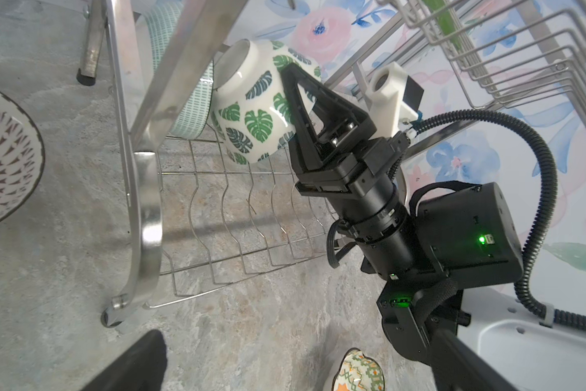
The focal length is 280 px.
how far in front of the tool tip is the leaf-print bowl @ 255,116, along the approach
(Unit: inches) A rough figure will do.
6 inches
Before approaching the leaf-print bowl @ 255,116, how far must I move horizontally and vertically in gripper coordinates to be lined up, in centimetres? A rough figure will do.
3 centimetres left, 3 centimetres up
